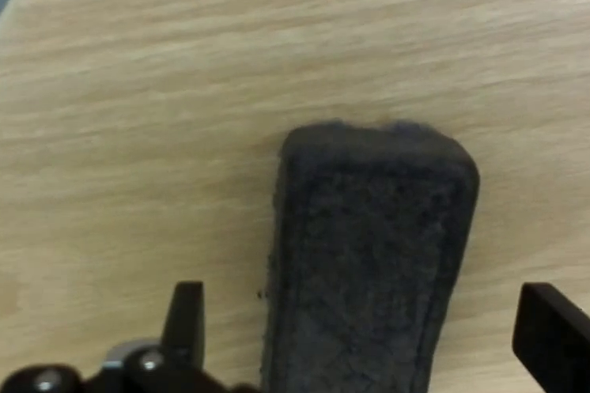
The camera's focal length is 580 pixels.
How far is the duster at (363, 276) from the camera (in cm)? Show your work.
True size ~ 5.1 cm
Edge pixels: (269, 263), (453, 289)
Apparent size = sqrt((453 - 269)**2 + (289 - 263)**2) = 186 px
Distance = focal length * true size / apparent size = 580 * 5.1 / 186 = 15.9 cm
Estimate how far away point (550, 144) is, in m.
0.164
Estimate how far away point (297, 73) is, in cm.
15.5
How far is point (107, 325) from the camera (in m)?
0.190
